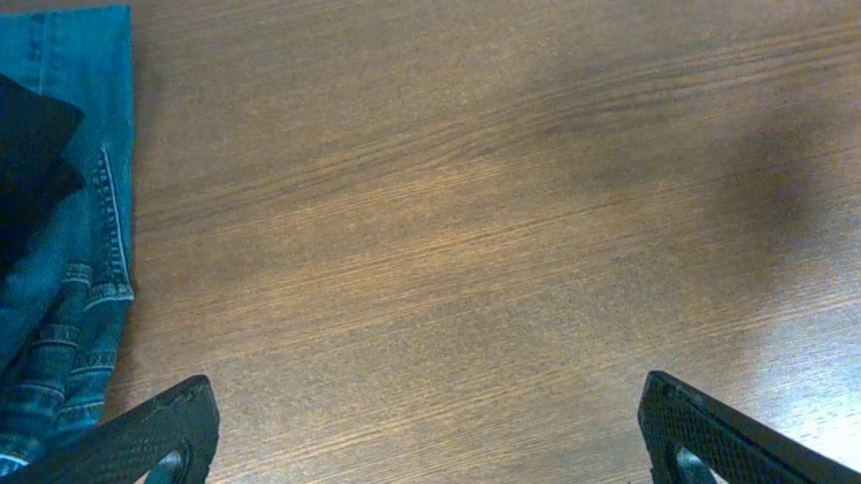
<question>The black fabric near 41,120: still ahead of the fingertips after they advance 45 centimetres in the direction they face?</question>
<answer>No.</answer>
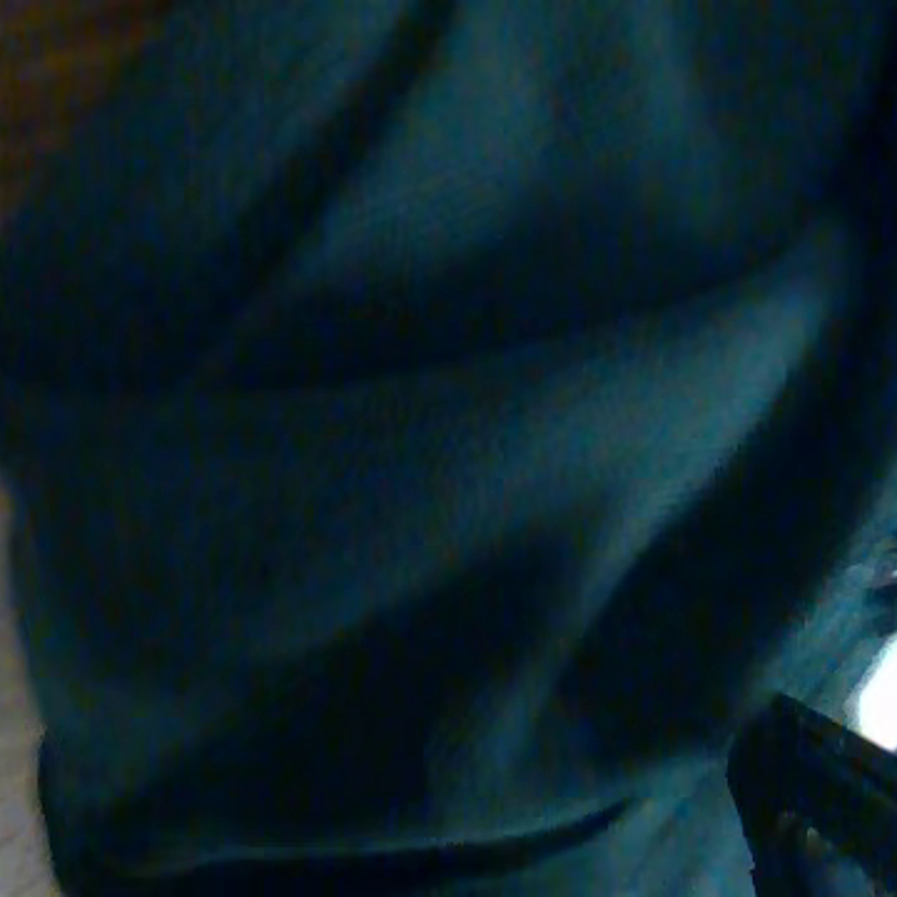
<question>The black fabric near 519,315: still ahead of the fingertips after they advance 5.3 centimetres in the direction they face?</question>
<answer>No.</answer>
